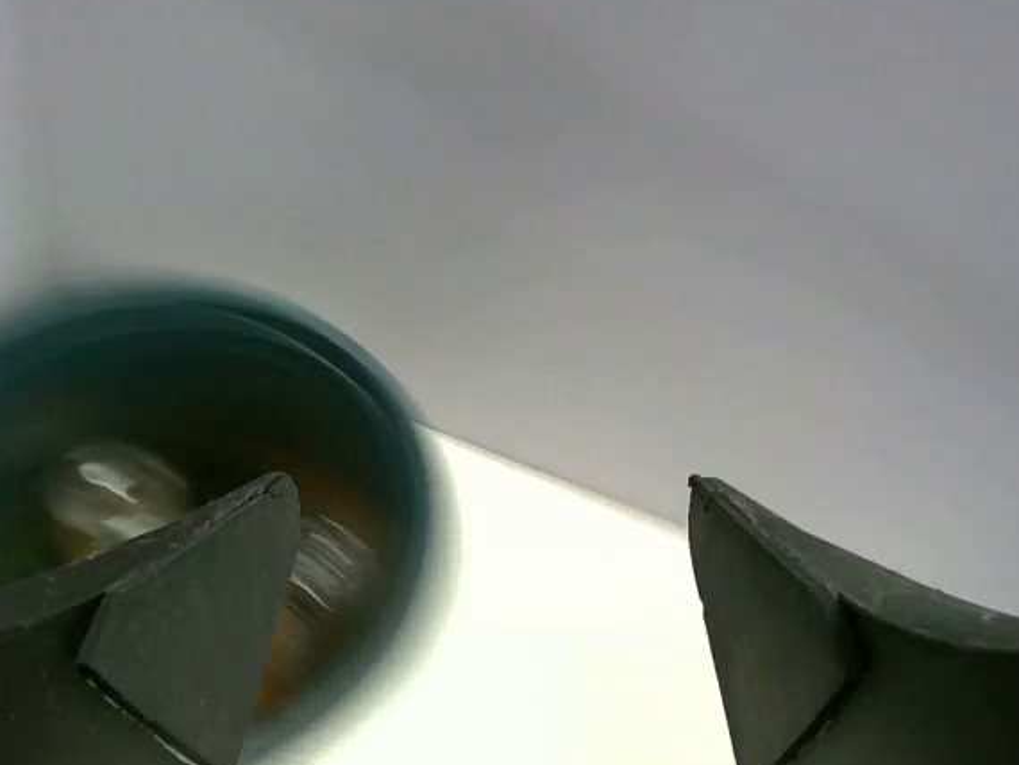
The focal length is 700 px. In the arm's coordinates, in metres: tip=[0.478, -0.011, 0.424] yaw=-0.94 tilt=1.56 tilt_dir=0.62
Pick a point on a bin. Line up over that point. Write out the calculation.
Bin: pixel (388, 433)
Spot straight below the gripper: (317, 702)
Gap right in the picture ≈ 0.011 m
Gap up in the picture ≈ 0.126 m
Picture right, in the arm's axes = (cos(yaw), sin(yaw)) = (cos(-0.94), sin(-0.94)) = (0.590, -0.808)
Picture up, in the arm's axes = (-sin(yaw), cos(yaw)) = (0.808, 0.590)
Move = gap right × picture right + gap up × picture up = 0.011 × (0.590, -0.808) + 0.126 × (0.808, 0.590) = (0.108, 0.065) m
Target = tip + move = (0.478, -0.011) + (0.108, 0.065) = (0.586, 0.054) m
Distance to move = √(0.108² + 0.065²) = 0.126 m
Lined up before the move (within 0.02 m)? 0.126 ≥ 0.02, so no
